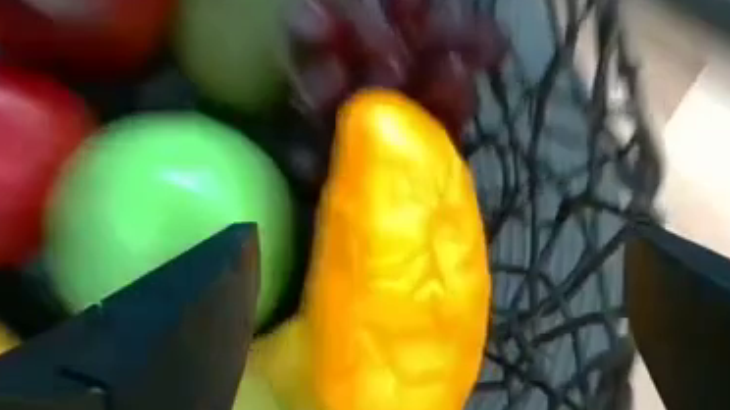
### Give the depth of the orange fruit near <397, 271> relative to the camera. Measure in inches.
7.1 inches from the camera.

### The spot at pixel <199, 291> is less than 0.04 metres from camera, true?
No.

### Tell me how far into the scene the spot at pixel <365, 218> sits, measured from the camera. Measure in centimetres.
The camera is 18.4 centimetres from the spot at pixel <365, 218>.

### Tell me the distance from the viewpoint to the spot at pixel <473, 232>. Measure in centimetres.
The spot at pixel <473, 232> sits about 18.9 centimetres away.

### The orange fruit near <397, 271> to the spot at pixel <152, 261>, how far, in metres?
0.073 metres

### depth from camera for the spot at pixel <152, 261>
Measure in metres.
0.194 metres from the camera.

